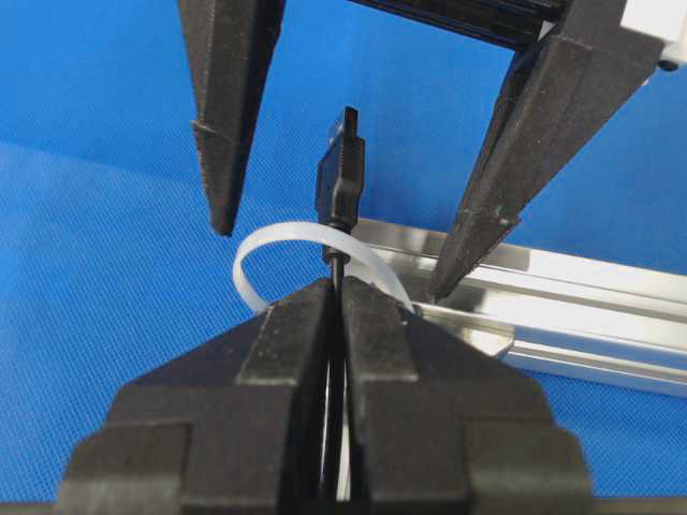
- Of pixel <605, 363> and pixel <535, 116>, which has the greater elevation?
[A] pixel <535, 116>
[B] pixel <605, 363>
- [A] pixel <535, 116>
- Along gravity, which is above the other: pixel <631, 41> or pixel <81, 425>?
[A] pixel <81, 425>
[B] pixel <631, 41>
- [B] pixel <631, 41>
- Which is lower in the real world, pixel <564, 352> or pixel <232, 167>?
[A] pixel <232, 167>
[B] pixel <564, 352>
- [B] pixel <564, 352>
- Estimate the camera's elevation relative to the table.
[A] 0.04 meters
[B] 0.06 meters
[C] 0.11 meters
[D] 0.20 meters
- [D] 0.20 meters
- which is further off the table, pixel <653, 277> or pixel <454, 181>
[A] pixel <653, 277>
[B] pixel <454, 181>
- [A] pixel <653, 277>
